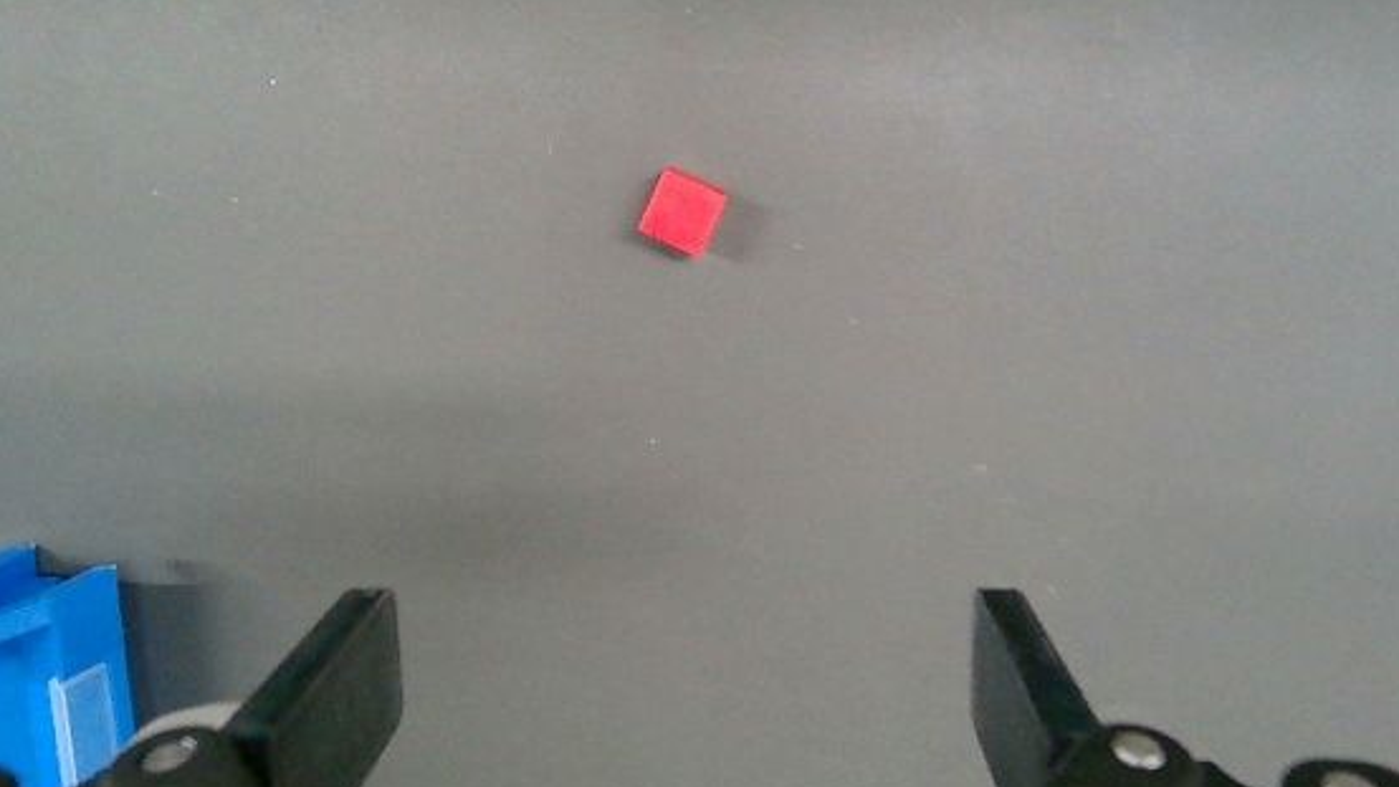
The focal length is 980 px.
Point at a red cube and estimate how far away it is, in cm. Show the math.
Pixel: (686, 206)
Edge pixels: (668, 244), (698, 179)
Apparent size = sqrt((698 - 668)^2 + (244 - 179)^2) = 72 px
Physical size ≈ 3.8 cm
Distance = focal length * physical size / apparent size = 980 * 3.8 / 72 = 51.7 cm
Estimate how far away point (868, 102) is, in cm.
54.5
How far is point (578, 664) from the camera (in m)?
0.579
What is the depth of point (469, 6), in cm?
53.7
